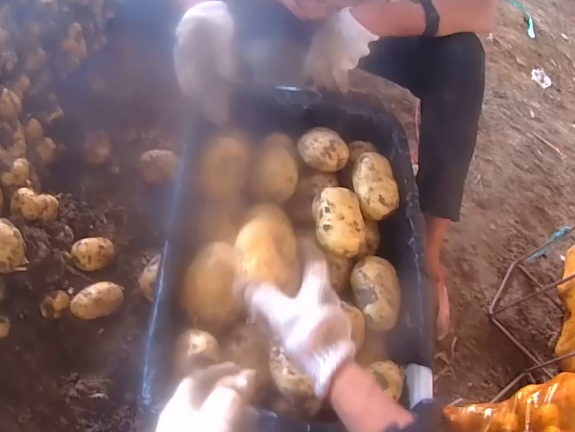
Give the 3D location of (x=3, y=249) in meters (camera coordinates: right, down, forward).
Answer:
(-0.470, 0.043, 0.627)

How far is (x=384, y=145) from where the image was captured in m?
0.774

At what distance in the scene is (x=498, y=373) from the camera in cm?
88.3

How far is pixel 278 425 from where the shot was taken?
1.525 ft

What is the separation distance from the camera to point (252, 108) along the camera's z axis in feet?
2.305

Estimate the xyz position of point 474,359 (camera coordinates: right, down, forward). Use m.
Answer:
(0.416, 0.289, 0.863)

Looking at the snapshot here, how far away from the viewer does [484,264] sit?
895 millimetres

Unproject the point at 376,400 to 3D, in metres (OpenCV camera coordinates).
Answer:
(0.088, 0.166, 0.381)

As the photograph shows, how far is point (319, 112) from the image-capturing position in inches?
28.30

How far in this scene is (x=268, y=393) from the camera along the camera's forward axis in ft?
1.643

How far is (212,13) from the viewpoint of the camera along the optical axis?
52.1cm

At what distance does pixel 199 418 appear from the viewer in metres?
0.309
